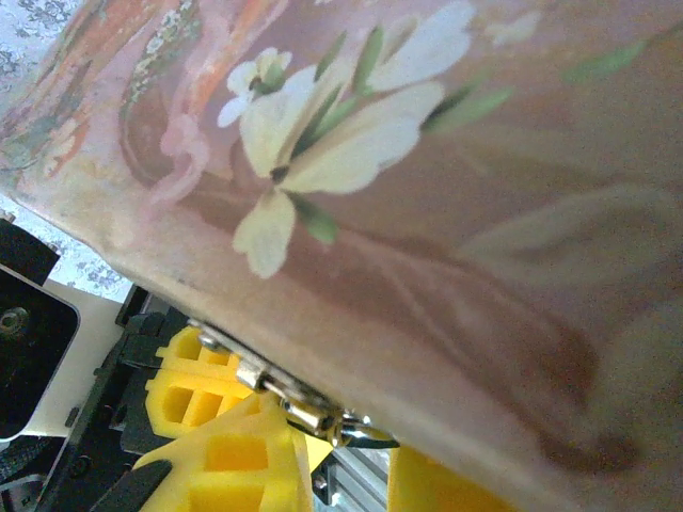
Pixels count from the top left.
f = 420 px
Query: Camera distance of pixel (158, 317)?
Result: 0.145m.
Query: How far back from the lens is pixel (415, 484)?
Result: 0.059m.
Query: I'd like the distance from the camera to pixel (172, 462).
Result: 0.064m.
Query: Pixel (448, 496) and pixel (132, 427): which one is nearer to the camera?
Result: Pixel (448, 496).
